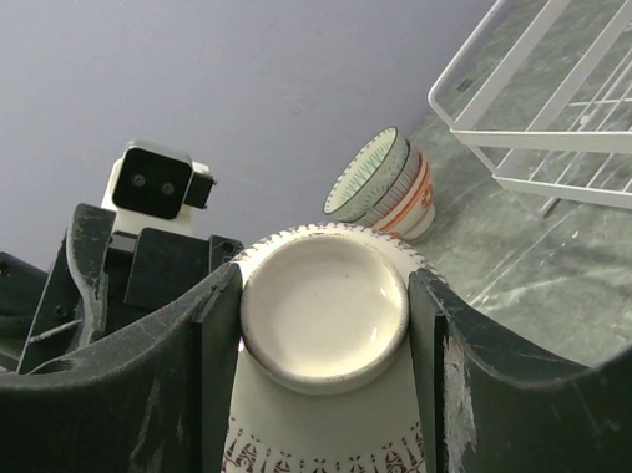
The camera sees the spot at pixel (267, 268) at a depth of 0.146 meters.
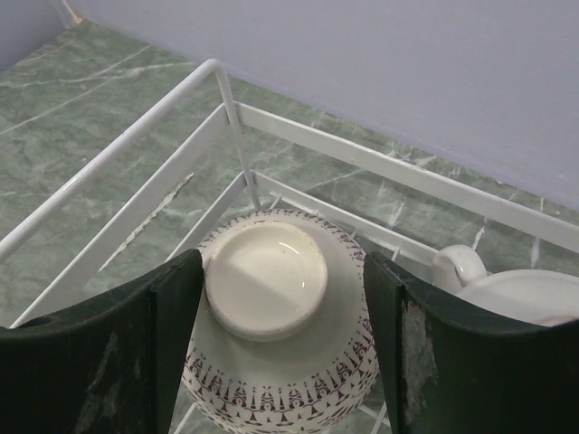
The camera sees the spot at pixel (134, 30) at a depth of 0.408 meters.
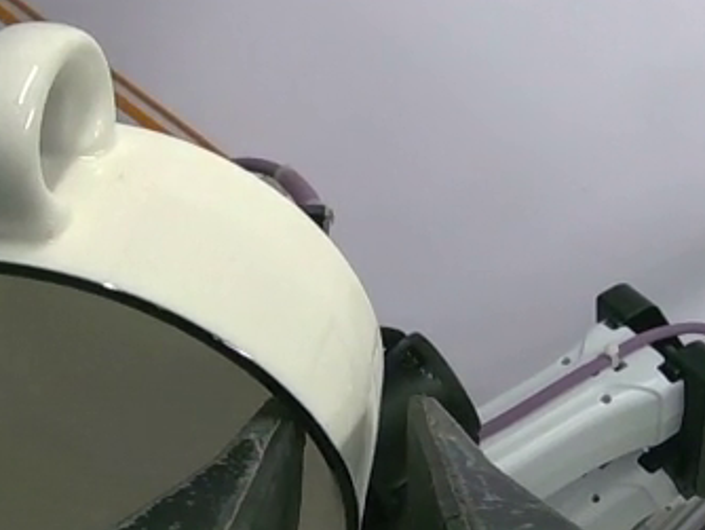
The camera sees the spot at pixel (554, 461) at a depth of 0.443 meters.
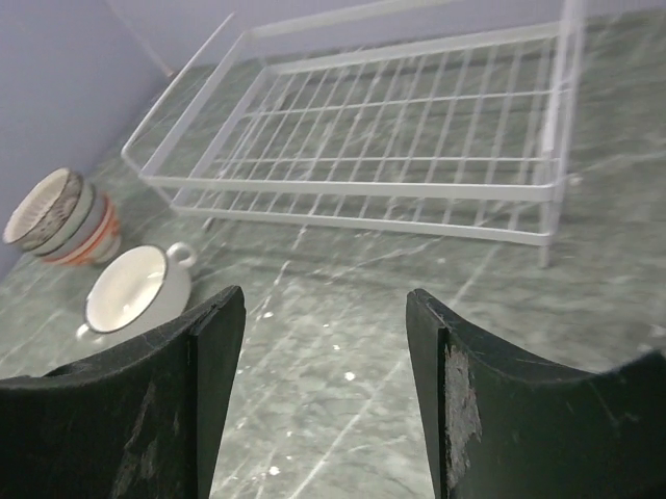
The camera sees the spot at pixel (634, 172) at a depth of 0.353 meters.
